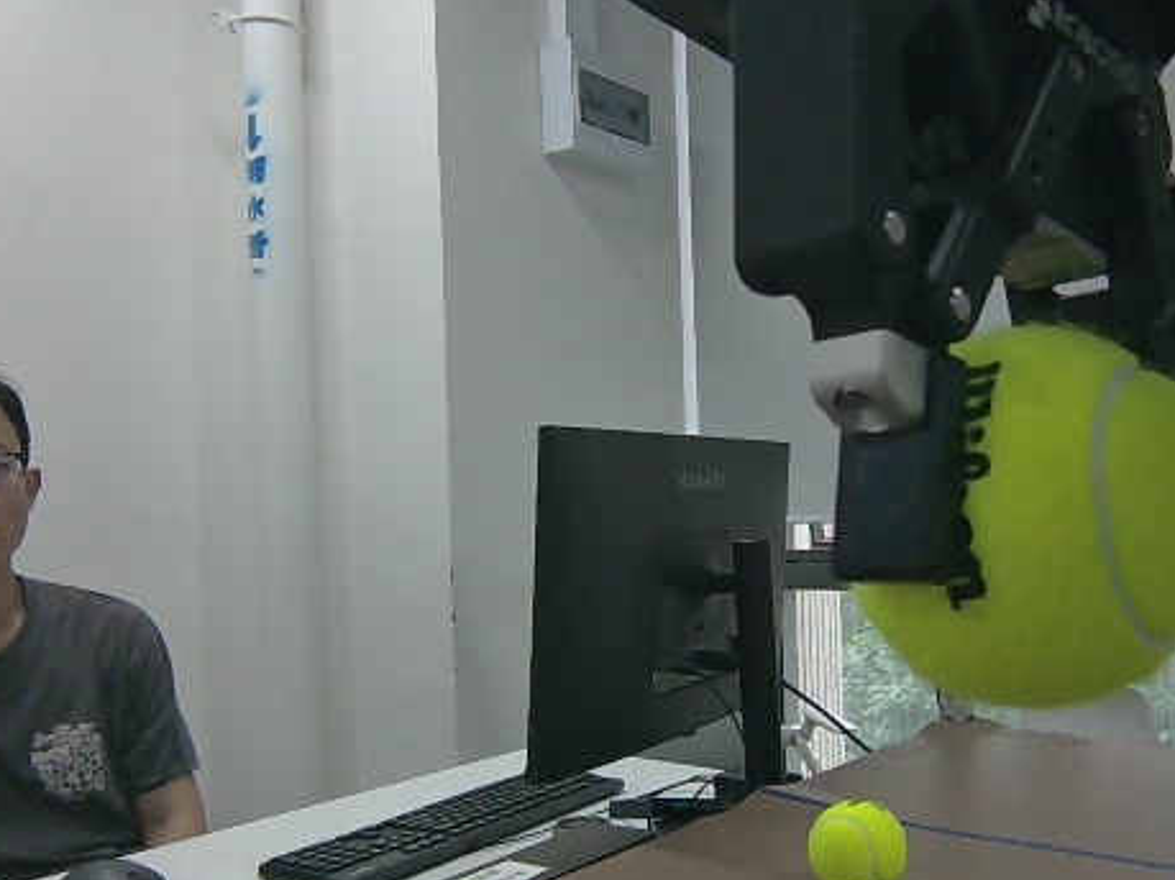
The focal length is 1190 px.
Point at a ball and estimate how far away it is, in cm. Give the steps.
Pixel: (1107, 528)
Edge pixels: (989, 702), (1136, 361)
Apparent size = sqrt((1136 - 989)**2 + (702 - 361)**2) = 371 px
True size ~ 7.4 cm
Distance = focal length * true size / apparent size = 1190 * 7.4 / 371 = 23.7 cm
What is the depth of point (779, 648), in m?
1.25
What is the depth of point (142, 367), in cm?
237.6
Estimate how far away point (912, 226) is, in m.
0.22
